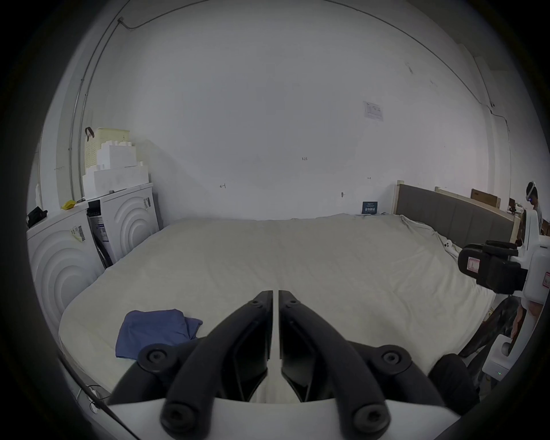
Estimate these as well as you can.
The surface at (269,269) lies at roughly 616 mm from the camera.
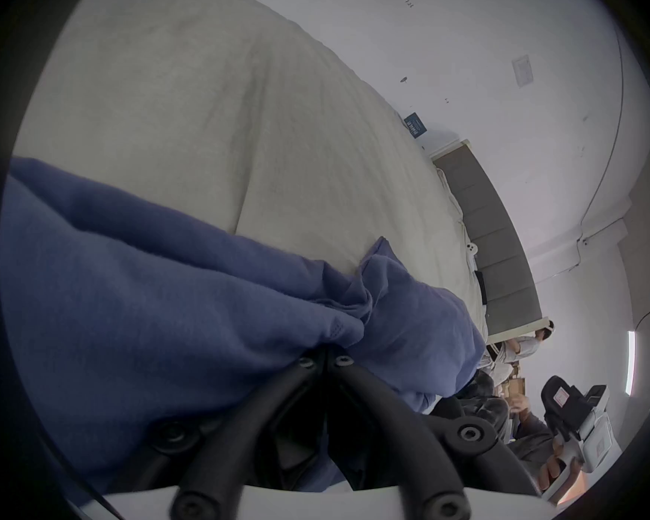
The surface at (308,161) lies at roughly 160 mm from the camera.
